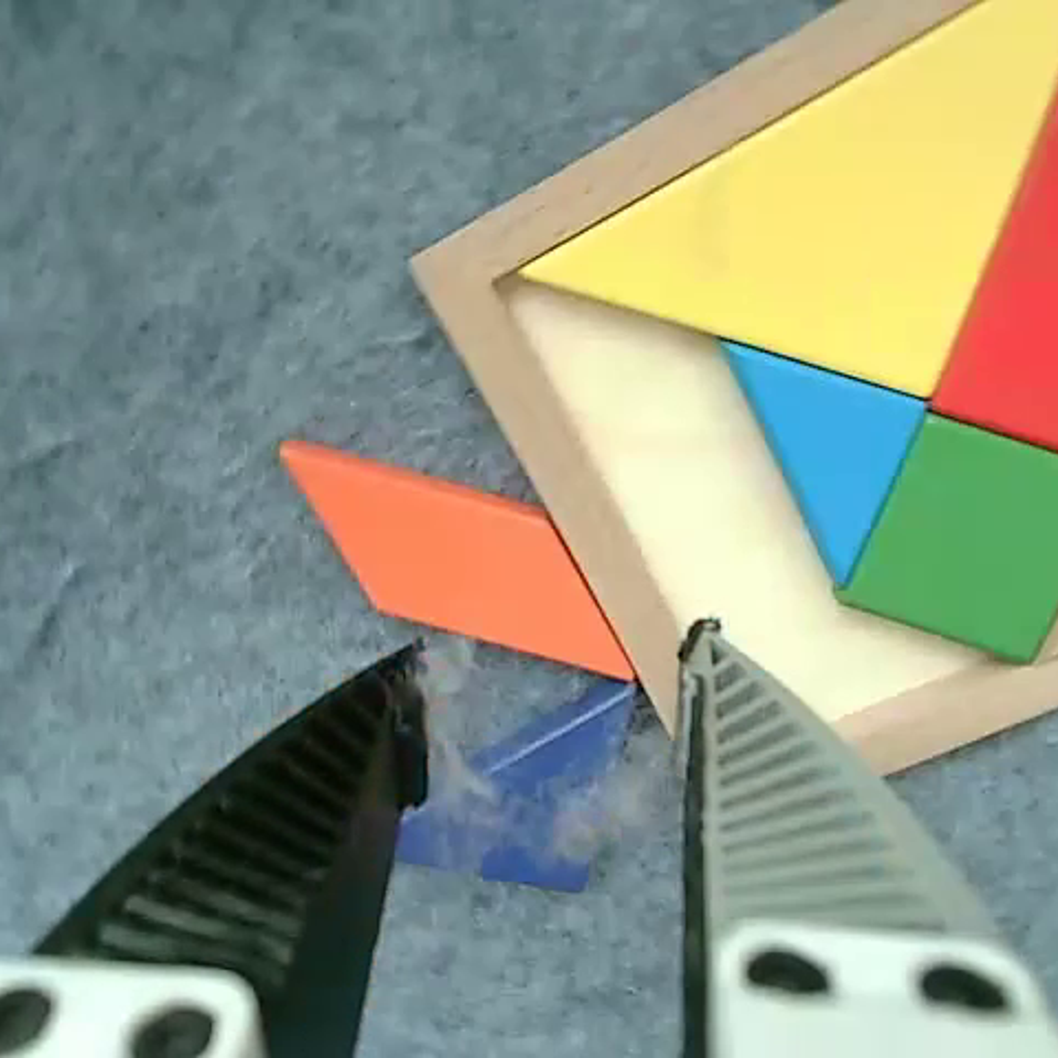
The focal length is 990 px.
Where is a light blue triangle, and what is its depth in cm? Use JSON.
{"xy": [838, 430], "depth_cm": 16.2}
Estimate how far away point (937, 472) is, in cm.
16.3
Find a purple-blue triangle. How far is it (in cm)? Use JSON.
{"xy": [494, 832], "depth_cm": 18.9}
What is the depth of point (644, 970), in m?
0.210
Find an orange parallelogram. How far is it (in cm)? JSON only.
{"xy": [446, 556], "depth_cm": 17.3}
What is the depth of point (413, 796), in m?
0.124
